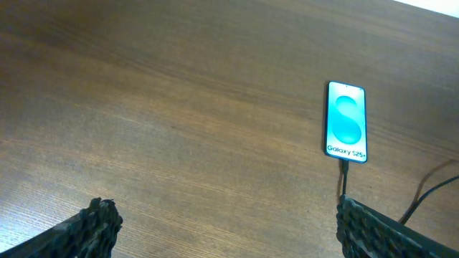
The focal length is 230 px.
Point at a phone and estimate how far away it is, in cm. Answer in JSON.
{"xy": [345, 146], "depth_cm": 40.7}
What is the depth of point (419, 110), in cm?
46.5
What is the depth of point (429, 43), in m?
0.545
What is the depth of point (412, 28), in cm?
55.9
